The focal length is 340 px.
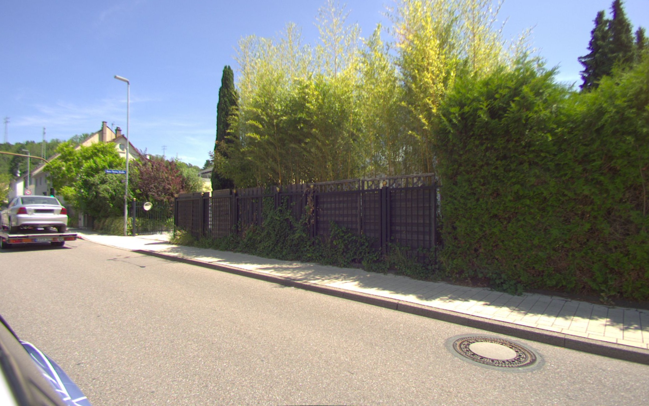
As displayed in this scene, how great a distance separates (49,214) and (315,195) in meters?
9.85

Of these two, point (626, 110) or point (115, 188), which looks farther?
point (115, 188)

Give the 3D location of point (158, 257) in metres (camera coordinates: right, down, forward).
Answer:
(-4.95, 1.68, 10.37)

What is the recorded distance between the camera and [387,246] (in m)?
7.24

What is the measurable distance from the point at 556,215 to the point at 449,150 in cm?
202

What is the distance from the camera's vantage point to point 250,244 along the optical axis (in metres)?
10.3

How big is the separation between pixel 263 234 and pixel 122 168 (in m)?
16.5

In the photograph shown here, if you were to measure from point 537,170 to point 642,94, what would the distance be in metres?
1.46

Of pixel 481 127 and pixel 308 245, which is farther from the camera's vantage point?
pixel 308 245

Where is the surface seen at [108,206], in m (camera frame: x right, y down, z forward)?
(-12.02, 0.24, 19.20)

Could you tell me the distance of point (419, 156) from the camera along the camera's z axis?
24.5 ft

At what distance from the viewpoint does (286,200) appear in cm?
946

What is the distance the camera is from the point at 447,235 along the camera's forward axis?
20.5 ft

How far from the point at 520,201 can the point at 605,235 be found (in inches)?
44.9

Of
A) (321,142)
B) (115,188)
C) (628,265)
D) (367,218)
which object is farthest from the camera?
(115,188)

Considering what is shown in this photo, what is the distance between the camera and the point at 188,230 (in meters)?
12.9

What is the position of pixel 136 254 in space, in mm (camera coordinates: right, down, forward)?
(-6225, 1754, 11463)

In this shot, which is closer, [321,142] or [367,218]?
[367,218]

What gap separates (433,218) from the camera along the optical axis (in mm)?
6604

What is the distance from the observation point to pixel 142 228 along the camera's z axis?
726 inches

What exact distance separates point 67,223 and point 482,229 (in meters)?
13.5

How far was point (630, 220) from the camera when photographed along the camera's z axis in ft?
15.2

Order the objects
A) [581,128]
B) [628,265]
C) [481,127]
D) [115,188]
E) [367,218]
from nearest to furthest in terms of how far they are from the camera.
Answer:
[628,265] → [581,128] → [481,127] → [367,218] → [115,188]
